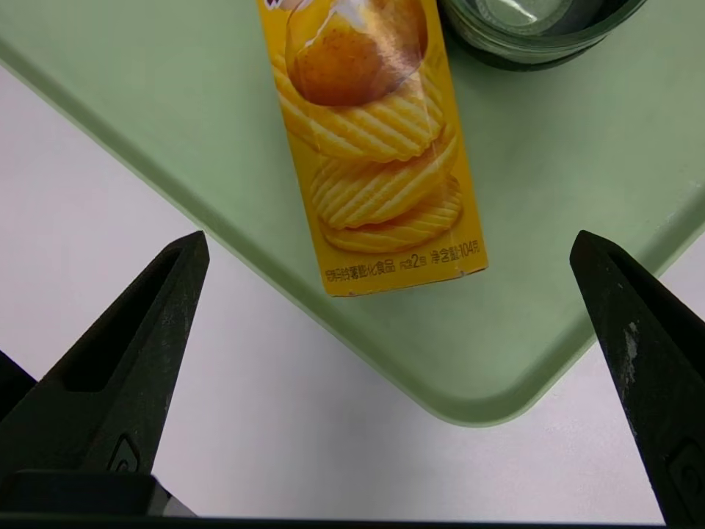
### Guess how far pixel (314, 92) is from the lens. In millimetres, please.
160 mm

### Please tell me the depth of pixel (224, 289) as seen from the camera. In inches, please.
9.6 in

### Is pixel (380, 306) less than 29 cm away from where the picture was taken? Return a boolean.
true

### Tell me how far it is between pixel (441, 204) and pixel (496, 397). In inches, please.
4.5 in

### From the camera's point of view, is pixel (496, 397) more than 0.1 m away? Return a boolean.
true

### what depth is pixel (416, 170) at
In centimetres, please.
15.8 cm

